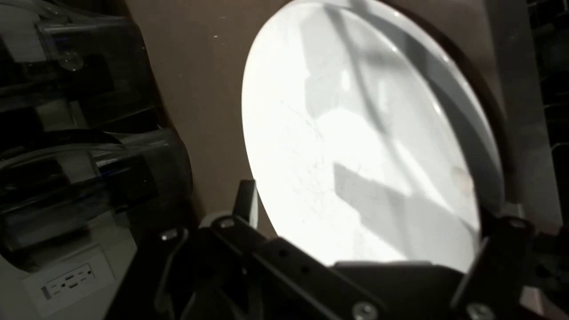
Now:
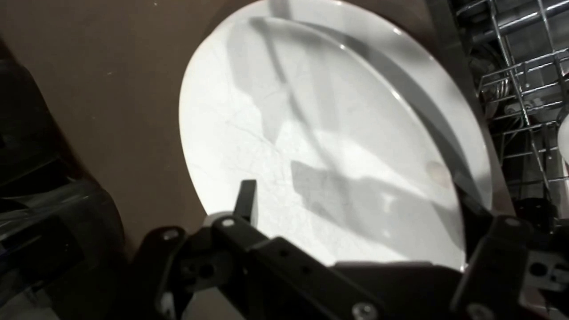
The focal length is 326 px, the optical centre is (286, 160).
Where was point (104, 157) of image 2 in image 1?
[185, 112]
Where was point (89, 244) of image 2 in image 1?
[164, 184]
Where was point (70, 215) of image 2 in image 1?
[153, 157]
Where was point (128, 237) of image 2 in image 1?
[195, 186]
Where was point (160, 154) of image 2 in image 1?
[227, 117]
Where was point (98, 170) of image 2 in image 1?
[180, 122]
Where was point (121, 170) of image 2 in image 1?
[197, 126]
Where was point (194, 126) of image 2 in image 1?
[254, 97]
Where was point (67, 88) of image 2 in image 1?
[165, 47]
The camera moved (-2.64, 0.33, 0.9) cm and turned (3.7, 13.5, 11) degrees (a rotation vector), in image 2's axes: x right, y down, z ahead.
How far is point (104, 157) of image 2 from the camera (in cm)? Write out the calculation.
Match in image 1: (185, 112)
Lens distortion: small
With the camera's turn undone = (185, 112) rotated by (-3.7, -13.5, -11) degrees = (87, 159)
Parallax in x = 87 − 104 = -17 px
Pixels from centre = 87 − 286 = -199 px
Depth = (focal length × move right − pixels from centre × move ahead) / parallax = (326 × (-2.64) − (-199) × 0.9) / (-17) = (-860.64 − (-179.1)) / (-17) = -681.54 / (-17) = 40.1 cm
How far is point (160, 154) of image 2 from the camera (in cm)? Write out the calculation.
Match in image 1: (227, 117)
Lens distortion: small
With the camera's turn undone = (227, 117) rotated by (-3.7, -13.5, -11) degrees = (138, 156)
Parallax in x = 138 − 160 = -22 px
Pixels from centre = 138 − 286 = -148 px
Depth = (focal length × move right − pixels from centre × move ahead) / parallax = (326 × (-2.64) − (-148) × 0.9) / (-22) = (-860.64 − (-133.2)) / (-22) = -727.44 / (-22) = 33.1 cm
